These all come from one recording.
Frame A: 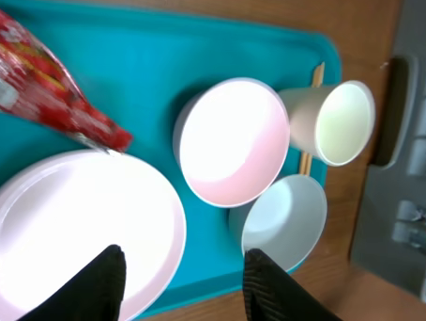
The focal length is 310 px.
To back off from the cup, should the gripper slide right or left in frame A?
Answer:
left
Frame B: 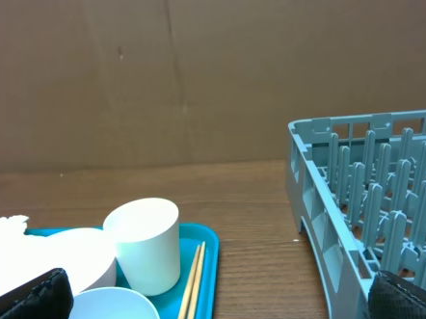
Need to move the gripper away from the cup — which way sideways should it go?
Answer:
right
